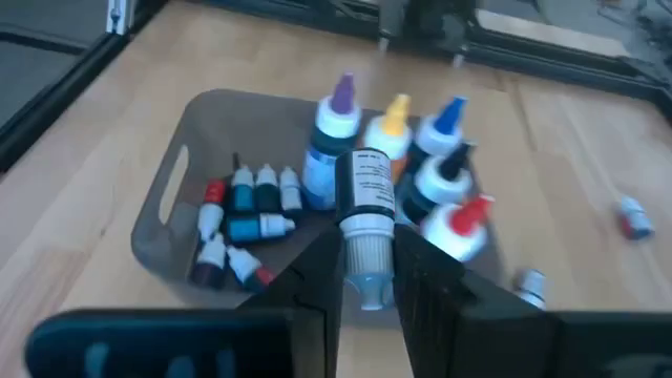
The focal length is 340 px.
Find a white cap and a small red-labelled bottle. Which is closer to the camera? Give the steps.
White cap: pixel (267, 177), depth ~ 26.6 cm
Small red-labelled bottle: pixel (452, 229), depth ~ 16.9 cm
Compare the depths: 16.9 < 26.6
Closer to the camera: small red-labelled bottle
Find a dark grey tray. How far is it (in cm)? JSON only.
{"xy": [253, 125], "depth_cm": 25.3}
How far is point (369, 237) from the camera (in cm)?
9.7
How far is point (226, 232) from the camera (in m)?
0.241
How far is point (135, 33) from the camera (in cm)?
39.4
